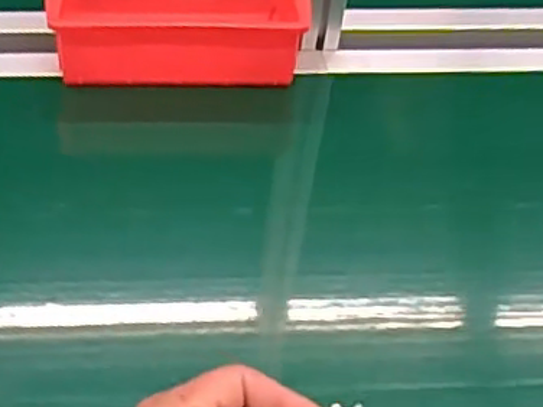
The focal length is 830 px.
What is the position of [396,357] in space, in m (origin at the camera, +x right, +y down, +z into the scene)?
(0.084, 0.105, 0.579)

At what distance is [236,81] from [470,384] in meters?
0.37

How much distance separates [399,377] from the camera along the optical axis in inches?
22.35

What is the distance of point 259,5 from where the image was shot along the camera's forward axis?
895 millimetres

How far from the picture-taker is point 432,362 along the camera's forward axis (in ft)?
1.90

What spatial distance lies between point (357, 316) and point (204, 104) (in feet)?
1.16

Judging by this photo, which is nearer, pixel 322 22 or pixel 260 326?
pixel 260 326

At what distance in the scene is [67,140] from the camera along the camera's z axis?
2.840 ft

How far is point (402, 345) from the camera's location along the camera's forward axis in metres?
0.59

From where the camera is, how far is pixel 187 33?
0.78m

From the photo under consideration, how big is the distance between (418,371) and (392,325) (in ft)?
0.14

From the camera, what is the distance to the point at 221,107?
88.9 cm

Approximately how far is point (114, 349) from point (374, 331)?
183mm

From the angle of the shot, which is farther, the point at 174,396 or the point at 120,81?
the point at 120,81

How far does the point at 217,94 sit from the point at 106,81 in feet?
0.43

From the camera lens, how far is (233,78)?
80.6 centimetres

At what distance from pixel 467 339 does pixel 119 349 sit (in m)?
0.24

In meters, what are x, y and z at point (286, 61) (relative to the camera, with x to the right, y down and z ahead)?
(0.014, -0.135, 0.794)

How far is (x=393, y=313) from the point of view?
607 mm

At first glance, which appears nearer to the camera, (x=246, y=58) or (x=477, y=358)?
(x=477, y=358)

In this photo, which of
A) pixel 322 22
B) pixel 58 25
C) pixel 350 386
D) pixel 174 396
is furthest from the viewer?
pixel 322 22

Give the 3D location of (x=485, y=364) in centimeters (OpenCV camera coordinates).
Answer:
(14.5, 11.0, 58.5)

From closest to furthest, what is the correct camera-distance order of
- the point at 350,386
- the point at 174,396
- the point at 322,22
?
the point at 174,396, the point at 350,386, the point at 322,22
